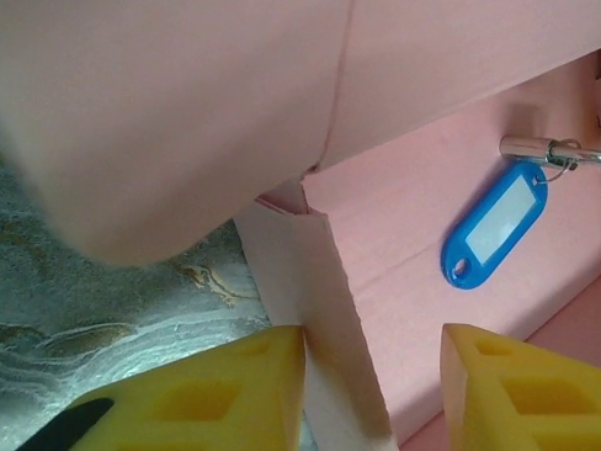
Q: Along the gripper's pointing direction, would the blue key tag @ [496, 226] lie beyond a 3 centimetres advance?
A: yes
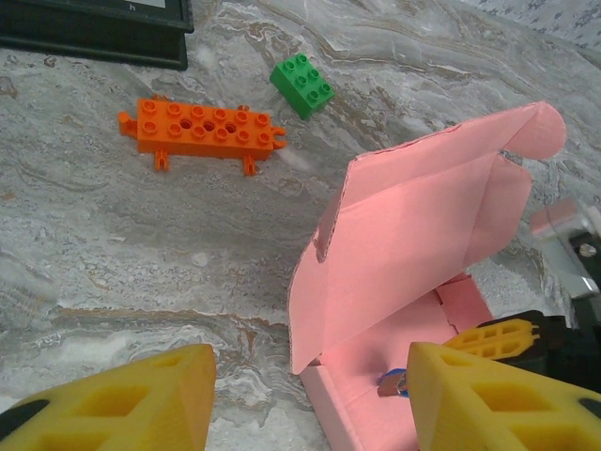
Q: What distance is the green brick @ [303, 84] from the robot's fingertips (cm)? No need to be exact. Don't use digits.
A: twenty-seven centimetres
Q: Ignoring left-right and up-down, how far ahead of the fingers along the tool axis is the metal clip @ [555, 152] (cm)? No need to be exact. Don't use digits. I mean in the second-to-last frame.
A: six centimetres
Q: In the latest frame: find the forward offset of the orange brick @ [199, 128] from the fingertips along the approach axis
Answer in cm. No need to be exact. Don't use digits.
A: twenty centimetres
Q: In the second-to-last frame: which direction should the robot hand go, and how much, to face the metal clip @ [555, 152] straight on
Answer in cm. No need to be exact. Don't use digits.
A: right six centimetres / up one centimetre
